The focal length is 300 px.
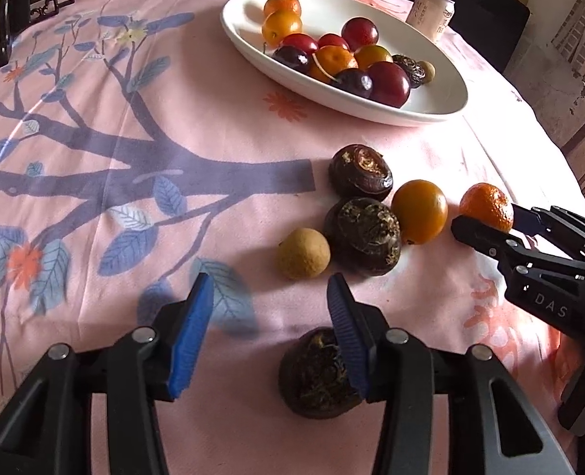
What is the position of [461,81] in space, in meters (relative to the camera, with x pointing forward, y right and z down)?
(0.244, 0.182, -0.156)

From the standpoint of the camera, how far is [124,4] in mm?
241

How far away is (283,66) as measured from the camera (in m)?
0.168

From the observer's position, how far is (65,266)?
0.116 meters

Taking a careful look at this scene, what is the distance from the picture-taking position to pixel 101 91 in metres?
0.170

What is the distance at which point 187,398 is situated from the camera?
10.9 centimetres

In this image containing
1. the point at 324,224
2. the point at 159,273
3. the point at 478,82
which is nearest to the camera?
the point at 159,273

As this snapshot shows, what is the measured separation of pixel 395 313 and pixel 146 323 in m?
0.124

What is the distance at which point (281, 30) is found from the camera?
20.8 cm

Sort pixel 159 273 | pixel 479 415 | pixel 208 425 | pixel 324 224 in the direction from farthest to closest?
pixel 324 224 → pixel 159 273 → pixel 208 425 → pixel 479 415

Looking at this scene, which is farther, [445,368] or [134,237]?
[134,237]

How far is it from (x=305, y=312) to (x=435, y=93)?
25.4cm

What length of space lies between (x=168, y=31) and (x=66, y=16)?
7.21 inches

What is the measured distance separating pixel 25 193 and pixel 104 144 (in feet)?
0.203

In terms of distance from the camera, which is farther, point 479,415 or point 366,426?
point 366,426

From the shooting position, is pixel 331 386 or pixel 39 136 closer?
pixel 331 386

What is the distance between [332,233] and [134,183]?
110 mm

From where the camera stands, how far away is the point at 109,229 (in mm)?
131

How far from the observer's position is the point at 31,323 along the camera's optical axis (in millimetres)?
98

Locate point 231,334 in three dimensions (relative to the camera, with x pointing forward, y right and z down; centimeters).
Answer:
(12.7, -2.6, 4.4)

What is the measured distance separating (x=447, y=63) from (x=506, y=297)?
0.898ft

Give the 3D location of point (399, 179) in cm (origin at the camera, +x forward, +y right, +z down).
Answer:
(19.4, 7.4, -3.9)

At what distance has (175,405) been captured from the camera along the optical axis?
10.6 cm
